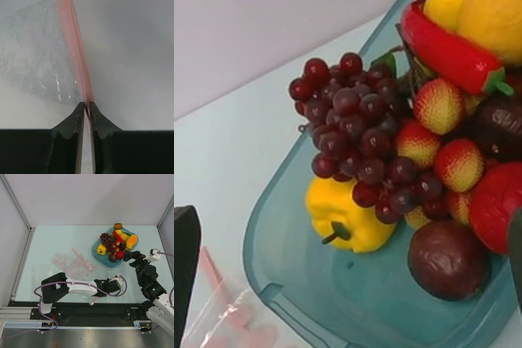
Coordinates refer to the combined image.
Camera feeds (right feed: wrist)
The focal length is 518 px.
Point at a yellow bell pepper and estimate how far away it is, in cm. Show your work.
Location: (341, 215)
Edges: (312, 181), (375, 250)
Span in pixels = √((375 - 312)² + (250 - 181)²) = 93 px
True span ≈ 8.5 cm
Distance = focal length × true span / span in pixels = 518 × 8.5 / 93 = 47.3 cm
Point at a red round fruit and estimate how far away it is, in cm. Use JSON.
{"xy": [507, 196], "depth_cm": 35.0}
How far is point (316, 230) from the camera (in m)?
0.495
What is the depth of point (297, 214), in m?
0.488
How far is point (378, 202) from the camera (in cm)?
40.5
